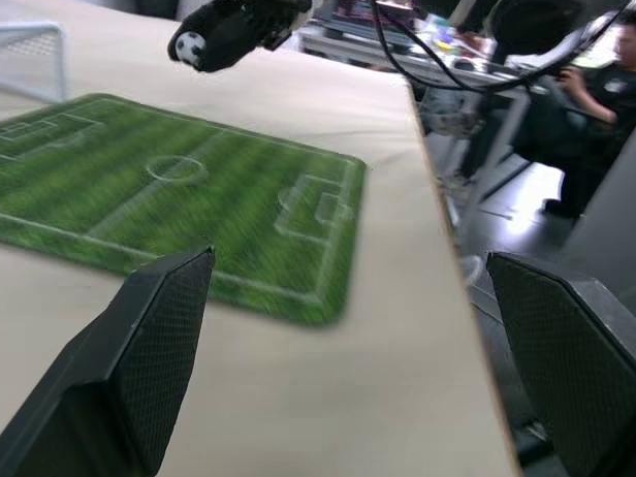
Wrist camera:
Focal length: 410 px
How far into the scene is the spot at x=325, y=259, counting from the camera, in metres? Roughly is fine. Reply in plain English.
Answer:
It's roughly 0.20 m from the lens.
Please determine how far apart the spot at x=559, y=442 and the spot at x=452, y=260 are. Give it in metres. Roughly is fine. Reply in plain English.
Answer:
I'd say 0.16 m.
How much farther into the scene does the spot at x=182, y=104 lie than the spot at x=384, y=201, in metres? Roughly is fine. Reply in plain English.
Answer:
0.08 m.
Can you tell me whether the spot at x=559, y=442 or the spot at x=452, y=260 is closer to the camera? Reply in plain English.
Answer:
That's the spot at x=559, y=442.
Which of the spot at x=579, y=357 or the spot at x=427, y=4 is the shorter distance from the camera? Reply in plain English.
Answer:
The spot at x=579, y=357 is nearer the lens.
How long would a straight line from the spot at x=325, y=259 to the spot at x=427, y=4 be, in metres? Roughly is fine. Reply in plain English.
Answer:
0.23 m or so.
